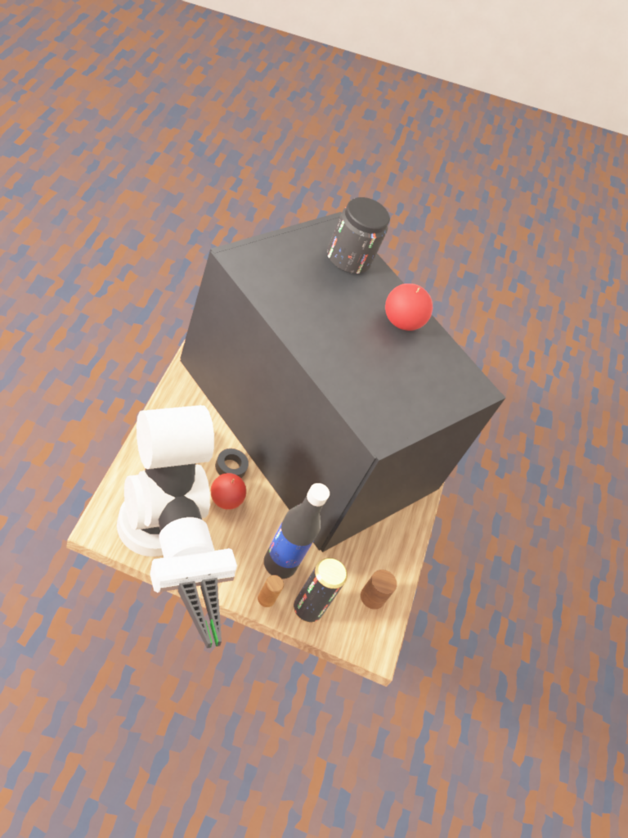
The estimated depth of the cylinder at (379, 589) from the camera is 1.55 metres.
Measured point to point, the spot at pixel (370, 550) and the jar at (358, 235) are 0.55 metres apart.
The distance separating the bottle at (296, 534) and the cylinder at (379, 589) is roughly 0.19 metres.
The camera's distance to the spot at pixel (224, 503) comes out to 1.59 metres.
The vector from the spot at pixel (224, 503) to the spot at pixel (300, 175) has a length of 2.16 metres.
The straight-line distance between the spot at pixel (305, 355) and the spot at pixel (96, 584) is 1.06 metres.
